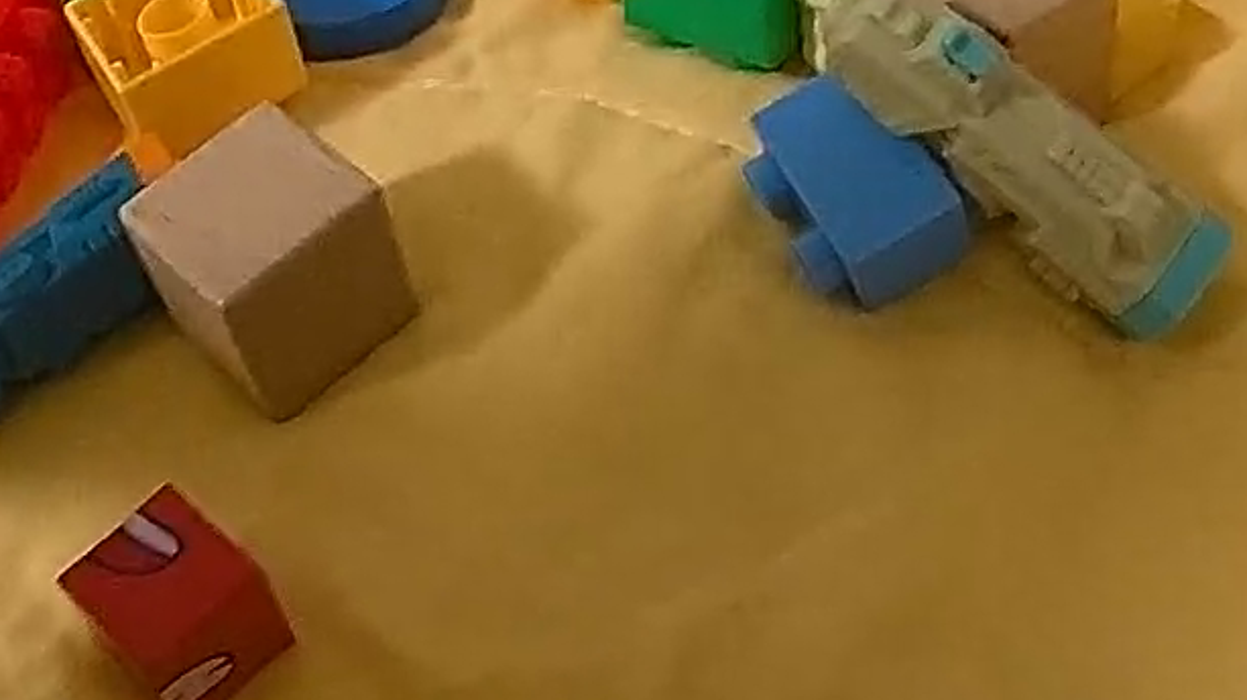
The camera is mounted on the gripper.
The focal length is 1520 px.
Q: Holding the camera still, in which sideways direction must the blue brick at column 853, row 196 be moved to be centred in the image?
A: left
Q: The red cube at column 175, row 603 narrower than 6 cm?
A: yes
Q: Reply with right or left: which side of the red cube at column 175, row 603 is the blue brick at column 853, row 196 on in the image?
A: right
Q: Tell me which way the pale train should move sideways to be centred in the frame.
A: left
Q: Which direction in the image, down or up, should the red cube at column 175, row 603 be moved toward the pale train?
A: up
Q: If the red cube at column 175, row 603 is your reference, is the blue brick at column 853, row 196 up or down in this image?
A: up
